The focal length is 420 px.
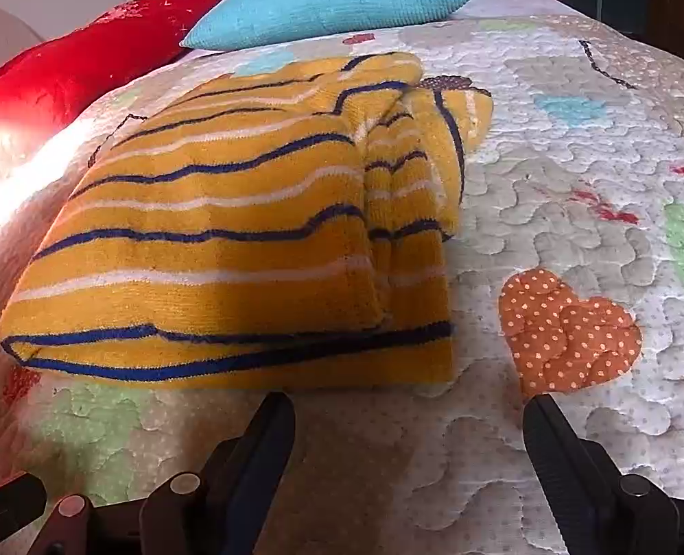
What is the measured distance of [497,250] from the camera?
0.18 m

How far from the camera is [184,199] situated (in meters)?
0.17

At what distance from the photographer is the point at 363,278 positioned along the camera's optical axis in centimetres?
11.6

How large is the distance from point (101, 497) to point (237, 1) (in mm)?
659

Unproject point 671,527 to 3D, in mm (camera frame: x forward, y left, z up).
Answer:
(47, -56, -45)

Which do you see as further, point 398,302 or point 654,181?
point 654,181

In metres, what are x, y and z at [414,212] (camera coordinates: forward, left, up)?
(0.154, -0.027, 0.024)

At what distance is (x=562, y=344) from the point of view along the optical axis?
0.14 meters

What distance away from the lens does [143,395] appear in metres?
0.16

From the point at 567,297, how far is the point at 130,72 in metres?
0.87

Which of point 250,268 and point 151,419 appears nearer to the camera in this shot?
point 250,268

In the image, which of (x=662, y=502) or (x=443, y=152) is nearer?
(x=662, y=502)

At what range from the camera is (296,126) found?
0.17 meters

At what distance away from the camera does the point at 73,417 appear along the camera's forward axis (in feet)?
0.53

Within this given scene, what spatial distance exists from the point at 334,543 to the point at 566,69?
0.40 m

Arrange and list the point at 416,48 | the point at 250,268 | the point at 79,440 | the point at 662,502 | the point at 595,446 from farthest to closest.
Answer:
the point at 416,48 → the point at 79,440 → the point at 250,268 → the point at 595,446 → the point at 662,502

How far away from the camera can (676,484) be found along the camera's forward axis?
0.09m

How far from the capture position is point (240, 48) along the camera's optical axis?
58.2cm

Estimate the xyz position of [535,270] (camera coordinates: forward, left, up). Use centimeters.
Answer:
(16.4, -8.1, 0.3)

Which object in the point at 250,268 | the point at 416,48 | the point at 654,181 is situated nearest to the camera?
the point at 250,268

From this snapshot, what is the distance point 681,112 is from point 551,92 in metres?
0.11

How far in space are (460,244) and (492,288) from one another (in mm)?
31

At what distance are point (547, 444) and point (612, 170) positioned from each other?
0.19 m
